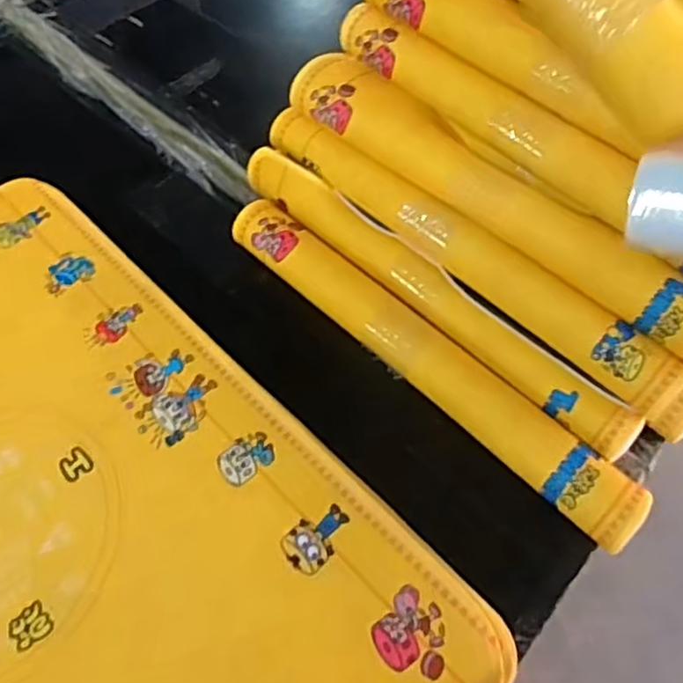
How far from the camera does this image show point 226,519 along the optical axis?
1.993ft

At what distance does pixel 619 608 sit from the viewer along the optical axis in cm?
143.0

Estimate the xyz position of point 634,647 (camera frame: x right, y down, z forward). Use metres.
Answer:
(0.602, 0.617, 1.410)

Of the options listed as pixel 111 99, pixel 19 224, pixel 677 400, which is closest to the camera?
pixel 677 400

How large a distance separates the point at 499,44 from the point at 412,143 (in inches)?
5.11

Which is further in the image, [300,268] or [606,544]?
[300,268]

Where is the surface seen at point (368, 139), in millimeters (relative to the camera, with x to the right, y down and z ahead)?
(29, -218, 668)

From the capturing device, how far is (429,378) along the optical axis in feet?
2.118

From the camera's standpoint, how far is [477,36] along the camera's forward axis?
607 mm

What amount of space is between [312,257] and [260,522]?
272 millimetres

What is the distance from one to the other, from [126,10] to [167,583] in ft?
3.068

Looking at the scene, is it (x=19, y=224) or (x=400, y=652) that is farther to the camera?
(x=19, y=224)

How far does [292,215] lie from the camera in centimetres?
74.5

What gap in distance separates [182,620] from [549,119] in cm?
54.7

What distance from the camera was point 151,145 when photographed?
2.894 ft

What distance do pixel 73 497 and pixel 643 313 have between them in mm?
535

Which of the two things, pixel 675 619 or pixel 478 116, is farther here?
pixel 675 619

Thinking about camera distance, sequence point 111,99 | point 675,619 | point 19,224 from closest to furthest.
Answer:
point 19,224 < point 111,99 < point 675,619

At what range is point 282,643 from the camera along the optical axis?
0.555 m

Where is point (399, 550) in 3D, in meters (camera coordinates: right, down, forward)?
(0.050, 0.177, 0.587)

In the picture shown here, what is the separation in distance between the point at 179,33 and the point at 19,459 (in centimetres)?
72.7

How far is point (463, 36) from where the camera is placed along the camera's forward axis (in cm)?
61.3

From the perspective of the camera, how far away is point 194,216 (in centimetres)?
79.2
